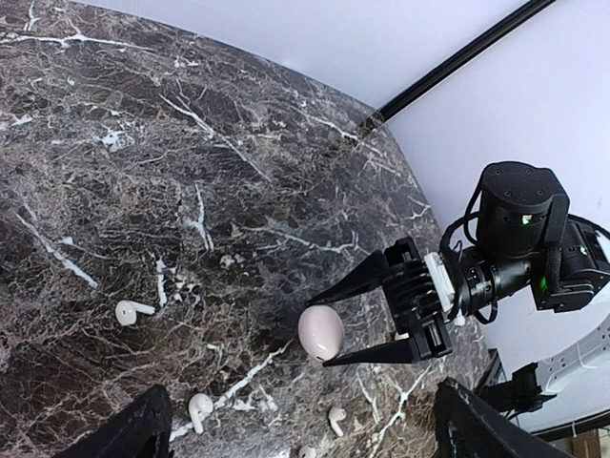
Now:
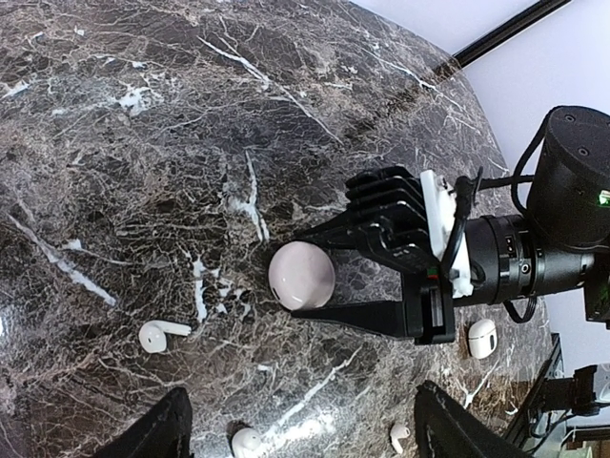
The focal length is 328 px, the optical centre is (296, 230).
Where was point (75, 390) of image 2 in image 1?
[61, 353]
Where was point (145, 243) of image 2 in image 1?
[121, 244]
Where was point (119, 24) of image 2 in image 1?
[101, 79]
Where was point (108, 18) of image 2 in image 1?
[92, 74]
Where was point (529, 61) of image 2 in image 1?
[446, 109]
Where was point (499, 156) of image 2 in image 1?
[420, 194]
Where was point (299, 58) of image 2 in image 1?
[238, 114]
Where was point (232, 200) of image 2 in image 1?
[185, 219]
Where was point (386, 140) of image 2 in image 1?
[309, 180]
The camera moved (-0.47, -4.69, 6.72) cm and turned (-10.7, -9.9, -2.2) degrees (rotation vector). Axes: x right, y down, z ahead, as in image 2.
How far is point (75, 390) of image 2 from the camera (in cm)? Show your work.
In image 1: (61, 353)
Lens distortion: too large to triangulate
Depth ≈ 13.7 cm
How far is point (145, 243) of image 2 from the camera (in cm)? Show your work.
In image 1: (121, 244)
Lens distortion: too large to triangulate
Depth ≈ 18.4 cm
